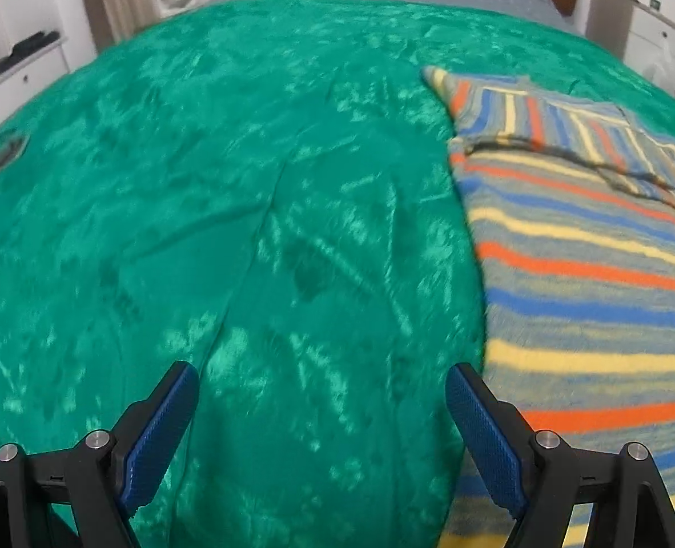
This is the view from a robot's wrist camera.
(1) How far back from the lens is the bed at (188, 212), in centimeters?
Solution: 20.0cm.
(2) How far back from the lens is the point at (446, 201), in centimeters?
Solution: 20.1cm.
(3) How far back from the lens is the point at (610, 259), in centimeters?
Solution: 16.3cm.
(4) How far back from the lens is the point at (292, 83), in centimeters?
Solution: 32.2cm.
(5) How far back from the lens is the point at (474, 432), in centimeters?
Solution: 8.8cm.
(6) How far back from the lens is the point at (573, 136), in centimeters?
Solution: 25.5cm.
